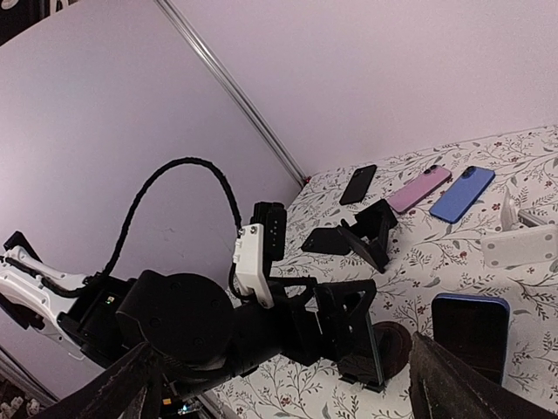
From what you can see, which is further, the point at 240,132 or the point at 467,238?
the point at 240,132

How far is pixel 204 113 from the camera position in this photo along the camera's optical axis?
0.846 meters

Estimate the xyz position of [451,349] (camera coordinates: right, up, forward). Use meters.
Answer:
(0.155, -0.128, 0.217)

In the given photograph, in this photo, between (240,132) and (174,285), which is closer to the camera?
(174,285)

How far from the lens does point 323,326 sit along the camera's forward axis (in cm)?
23.1

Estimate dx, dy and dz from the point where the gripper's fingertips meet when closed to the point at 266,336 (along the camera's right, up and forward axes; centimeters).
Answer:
(-1.3, -5.4, 13.8)

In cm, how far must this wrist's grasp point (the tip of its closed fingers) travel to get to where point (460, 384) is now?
5.8

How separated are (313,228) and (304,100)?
0.357m

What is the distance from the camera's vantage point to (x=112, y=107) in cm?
67.5

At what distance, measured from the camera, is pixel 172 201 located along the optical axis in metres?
0.774

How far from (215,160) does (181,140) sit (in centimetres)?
12.1

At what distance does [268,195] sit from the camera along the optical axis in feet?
3.197

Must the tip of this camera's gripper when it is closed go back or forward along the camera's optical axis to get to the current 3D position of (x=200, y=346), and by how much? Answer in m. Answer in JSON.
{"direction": "forward", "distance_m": 0.052}

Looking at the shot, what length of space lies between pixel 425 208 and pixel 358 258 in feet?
0.538

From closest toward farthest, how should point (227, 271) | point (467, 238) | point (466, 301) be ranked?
point (466, 301), point (467, 238), point (227, 271)

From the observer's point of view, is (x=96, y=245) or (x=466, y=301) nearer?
(x=466, y=301)

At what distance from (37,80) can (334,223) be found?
852mm

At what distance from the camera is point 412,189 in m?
0.585

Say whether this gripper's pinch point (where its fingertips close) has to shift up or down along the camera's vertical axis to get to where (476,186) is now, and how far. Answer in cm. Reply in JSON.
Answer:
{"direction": "up", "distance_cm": 9.1}

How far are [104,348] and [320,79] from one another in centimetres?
73.2

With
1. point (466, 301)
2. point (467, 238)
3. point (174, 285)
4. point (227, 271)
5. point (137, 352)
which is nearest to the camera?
point (137, 352)

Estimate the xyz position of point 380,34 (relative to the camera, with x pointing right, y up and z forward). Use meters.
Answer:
(0.216, 0.372, 0.540)

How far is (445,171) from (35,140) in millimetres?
954

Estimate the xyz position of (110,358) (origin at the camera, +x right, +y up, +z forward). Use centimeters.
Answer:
(-13.2, -11.7, 18.5)

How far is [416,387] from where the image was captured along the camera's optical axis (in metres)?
0.085

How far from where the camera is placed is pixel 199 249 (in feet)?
2.673

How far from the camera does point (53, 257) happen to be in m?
0.567
